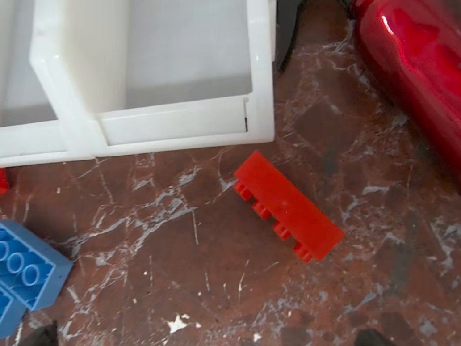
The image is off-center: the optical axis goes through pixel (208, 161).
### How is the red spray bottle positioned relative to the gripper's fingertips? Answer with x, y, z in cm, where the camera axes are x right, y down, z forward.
(12.2, -9.1, 5.3)

